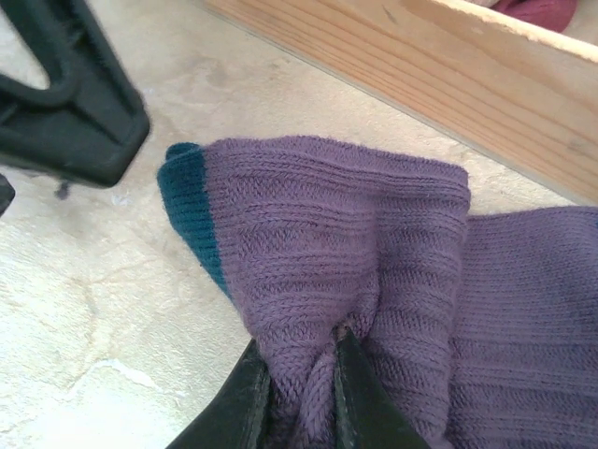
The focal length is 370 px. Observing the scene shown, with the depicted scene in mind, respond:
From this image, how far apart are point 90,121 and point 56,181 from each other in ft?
0.313

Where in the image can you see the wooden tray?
(420, 75)

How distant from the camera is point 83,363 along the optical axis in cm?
11.6

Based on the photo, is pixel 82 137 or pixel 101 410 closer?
pixel 82 137

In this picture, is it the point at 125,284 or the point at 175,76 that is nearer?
the point at 125,284

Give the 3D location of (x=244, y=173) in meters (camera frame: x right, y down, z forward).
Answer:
(-0.011, -0.011, 0.080)

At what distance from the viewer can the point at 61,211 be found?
146 mm

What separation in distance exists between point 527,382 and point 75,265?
6.00 inches

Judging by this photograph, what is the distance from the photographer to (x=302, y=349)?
2.75 inches

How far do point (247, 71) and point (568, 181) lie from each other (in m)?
0.146

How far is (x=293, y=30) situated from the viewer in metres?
0.175

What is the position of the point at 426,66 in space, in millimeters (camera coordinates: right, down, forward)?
(49, -59, 139)

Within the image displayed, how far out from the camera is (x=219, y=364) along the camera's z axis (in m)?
0.113

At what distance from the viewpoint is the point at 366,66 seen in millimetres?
160

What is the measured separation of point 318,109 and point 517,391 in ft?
0.421

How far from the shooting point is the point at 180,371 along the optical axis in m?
0.113

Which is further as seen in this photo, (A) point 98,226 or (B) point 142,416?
(A) point 98,226

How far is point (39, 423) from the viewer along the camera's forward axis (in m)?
0.108
